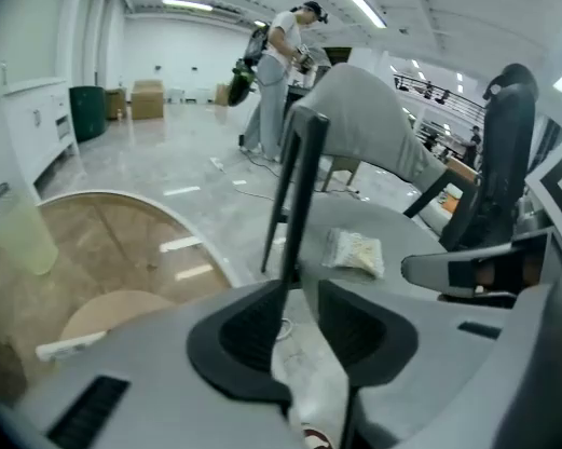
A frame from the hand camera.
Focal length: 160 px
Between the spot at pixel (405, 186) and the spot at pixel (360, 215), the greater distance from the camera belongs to the spot at pixel (405, 186).
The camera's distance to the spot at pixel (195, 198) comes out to 965 mm.
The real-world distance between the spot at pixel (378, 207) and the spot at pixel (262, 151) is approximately 1446 mm.
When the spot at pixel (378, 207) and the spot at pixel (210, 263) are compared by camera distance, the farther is the spot at pixel (378, 207).
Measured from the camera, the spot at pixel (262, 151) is 1591 mm away.
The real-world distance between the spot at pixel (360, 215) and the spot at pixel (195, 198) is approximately 951 mm.
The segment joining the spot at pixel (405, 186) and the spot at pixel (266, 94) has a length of 2363 mm.
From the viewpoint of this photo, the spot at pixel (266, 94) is 1150 mm away.
